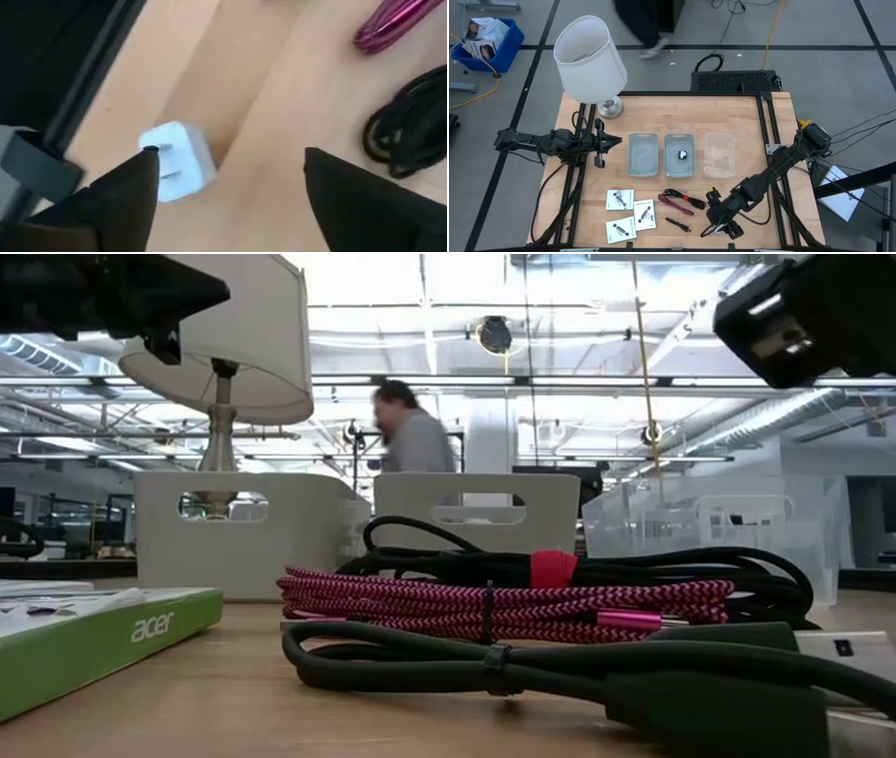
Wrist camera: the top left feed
[request] Could you work out how far sideways the hand must move to line up with the white cube near (177, 161)?
[reply] For the white cube near (177, 161): 0.021 metres to the left.
[request] tcp to the white cube near (177, 161) along the approach axis, how far
[reply] 0.026 metres.
[request] Vertically, in the tool's frame, how far is it from the tool tip's line to the white cube near (177, 161)?
[reply] 0.016 metres down in the wrist view.
